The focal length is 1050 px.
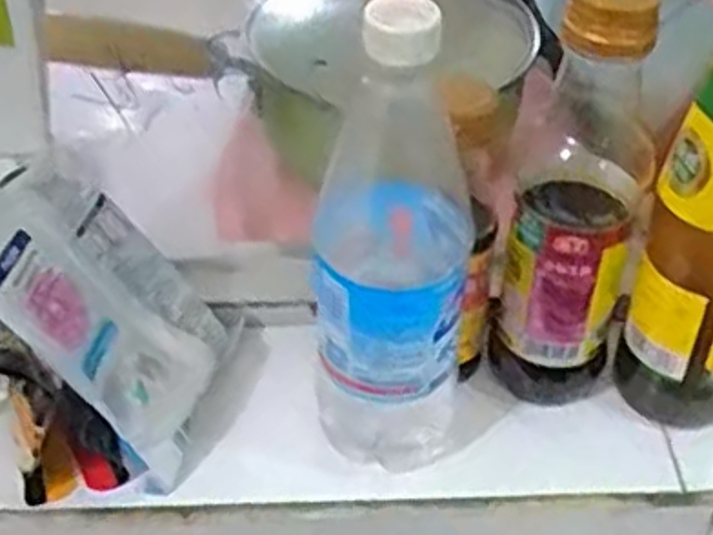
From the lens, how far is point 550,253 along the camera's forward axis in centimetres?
50.2

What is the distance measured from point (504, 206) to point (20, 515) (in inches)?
11.29

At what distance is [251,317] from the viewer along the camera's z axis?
60.6 cm

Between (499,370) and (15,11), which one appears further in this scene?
(499,370)

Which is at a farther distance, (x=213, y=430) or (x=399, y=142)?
(x=213, y=430)

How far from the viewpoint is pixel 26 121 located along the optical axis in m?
0.630

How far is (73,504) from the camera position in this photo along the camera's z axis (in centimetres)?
53.3

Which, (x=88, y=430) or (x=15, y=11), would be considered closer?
(x=15, y=11)

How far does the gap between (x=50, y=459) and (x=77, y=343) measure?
59 mm

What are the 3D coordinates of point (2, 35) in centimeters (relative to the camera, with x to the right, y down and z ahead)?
(-16.5, -10.9, 49.4)

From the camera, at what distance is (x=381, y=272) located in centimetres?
53.8

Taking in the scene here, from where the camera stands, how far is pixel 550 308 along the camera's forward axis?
0.522 m

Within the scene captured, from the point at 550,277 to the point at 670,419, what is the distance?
128mm

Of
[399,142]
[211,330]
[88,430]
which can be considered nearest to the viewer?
[399,142]

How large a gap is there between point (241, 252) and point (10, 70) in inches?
6.52

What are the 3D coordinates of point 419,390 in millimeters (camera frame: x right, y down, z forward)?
(30, 58, 497)

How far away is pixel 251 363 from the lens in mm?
590

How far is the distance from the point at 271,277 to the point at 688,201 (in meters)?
0.247

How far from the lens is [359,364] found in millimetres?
479

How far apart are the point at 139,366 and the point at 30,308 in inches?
2.52

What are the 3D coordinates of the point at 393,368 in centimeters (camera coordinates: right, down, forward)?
(1.7, 4.6, 47.9)

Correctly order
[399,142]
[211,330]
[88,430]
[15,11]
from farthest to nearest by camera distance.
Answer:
[211,330] → [88,430] → [15,11] → [399,142]

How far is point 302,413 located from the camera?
21.49 inches
